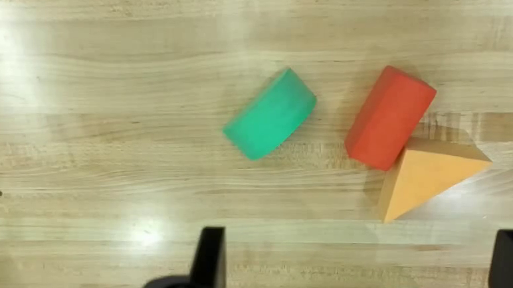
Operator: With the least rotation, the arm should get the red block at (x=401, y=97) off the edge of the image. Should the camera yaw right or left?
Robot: Left.
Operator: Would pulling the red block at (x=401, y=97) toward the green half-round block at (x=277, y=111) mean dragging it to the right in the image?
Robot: No.
